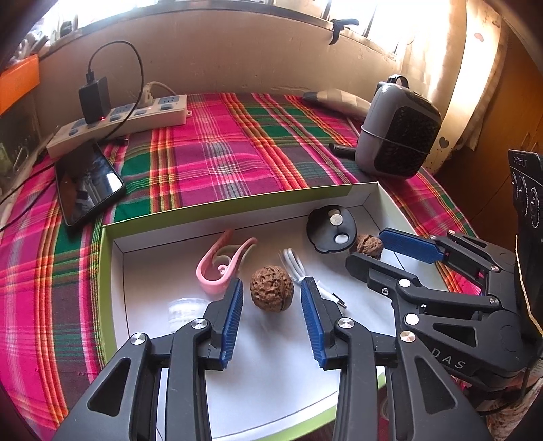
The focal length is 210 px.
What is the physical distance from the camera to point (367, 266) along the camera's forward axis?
0.413ft

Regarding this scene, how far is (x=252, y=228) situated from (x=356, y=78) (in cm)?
55.8

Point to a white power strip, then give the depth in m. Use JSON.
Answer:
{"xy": [152, 121], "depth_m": 0.230}

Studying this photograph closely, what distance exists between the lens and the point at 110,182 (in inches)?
6.23

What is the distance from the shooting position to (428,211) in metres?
0.248

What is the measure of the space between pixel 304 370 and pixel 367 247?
101 millimetres

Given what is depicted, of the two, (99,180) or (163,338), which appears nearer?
(163,338)

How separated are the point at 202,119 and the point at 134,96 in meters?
0.208

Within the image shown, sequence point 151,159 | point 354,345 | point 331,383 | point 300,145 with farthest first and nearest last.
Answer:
point 300,145
point 151,159
point 331,383
point 354,345

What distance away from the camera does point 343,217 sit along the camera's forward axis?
6.44 inches

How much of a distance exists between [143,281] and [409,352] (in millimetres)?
157

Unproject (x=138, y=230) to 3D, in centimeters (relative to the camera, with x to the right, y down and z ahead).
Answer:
(-9.1, 0.0, 12.1)

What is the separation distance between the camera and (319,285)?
0.146m

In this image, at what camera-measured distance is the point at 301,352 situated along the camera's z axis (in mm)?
119

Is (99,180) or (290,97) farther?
(290,97)

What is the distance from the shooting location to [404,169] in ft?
0.789

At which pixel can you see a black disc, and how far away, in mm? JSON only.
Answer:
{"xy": [331, 229], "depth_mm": 161}

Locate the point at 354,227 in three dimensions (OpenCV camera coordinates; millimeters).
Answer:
(66, -2, 157)

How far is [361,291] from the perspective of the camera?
6.00 inches

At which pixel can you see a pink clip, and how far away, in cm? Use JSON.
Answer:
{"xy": [221, 265], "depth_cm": 13.6}

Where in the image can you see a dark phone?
(90, 181)
